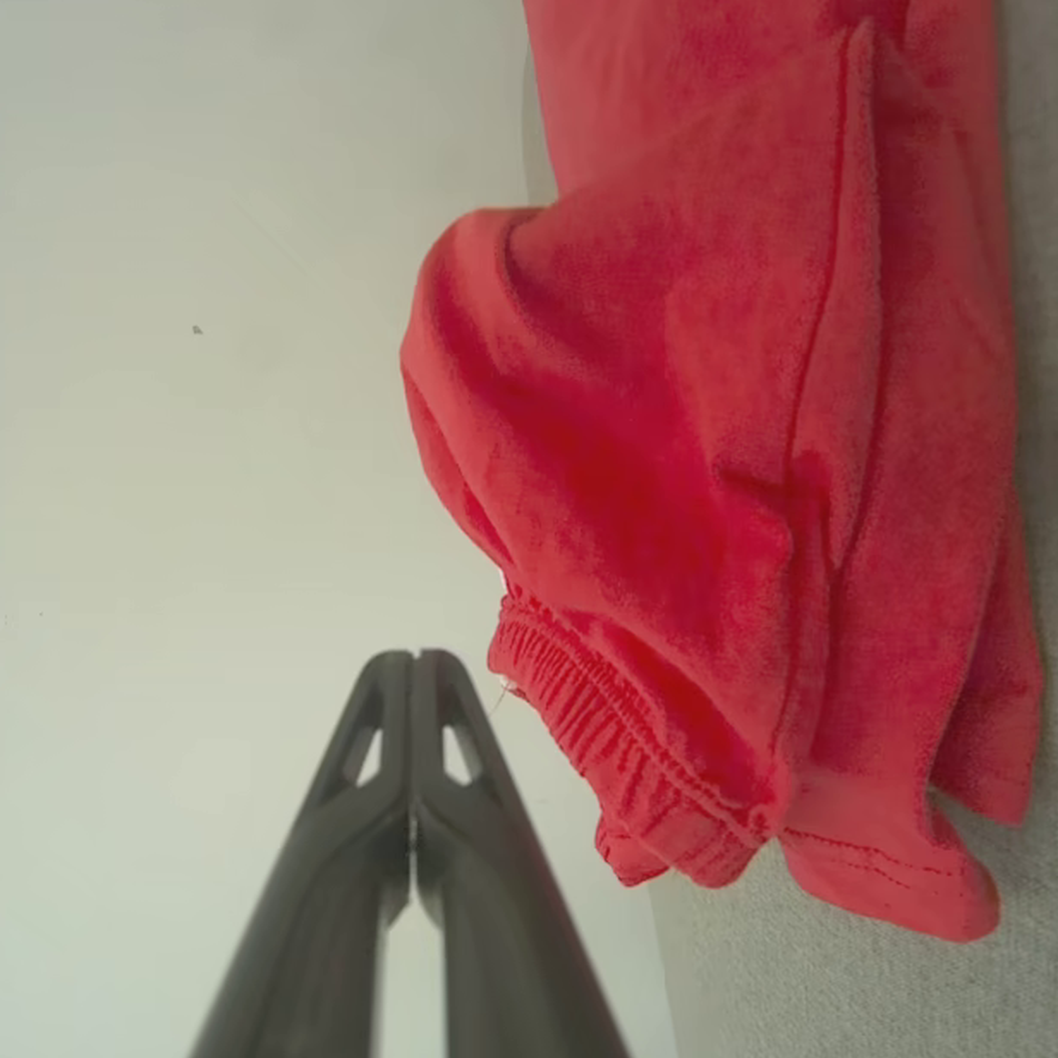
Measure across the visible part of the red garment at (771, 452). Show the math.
True size: about 13.3 cm
Edge pixels: (429, 477), (1012, 435)
Size in pixels = sqrt((1012 - 429)^2 + (477 - 435)^2) = 585 px
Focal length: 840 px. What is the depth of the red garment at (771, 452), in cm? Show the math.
Depth = focal length * true size / size in pixels = 840 * 13.3 / 585 = 19.1 cm
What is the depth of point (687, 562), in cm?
18.5
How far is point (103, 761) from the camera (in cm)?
59.5
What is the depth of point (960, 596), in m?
0.176
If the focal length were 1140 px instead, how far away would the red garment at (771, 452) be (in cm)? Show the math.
Depth = focal length * true size / size in pixels = 1140 * 13.3 / 585 = 25.9 cm
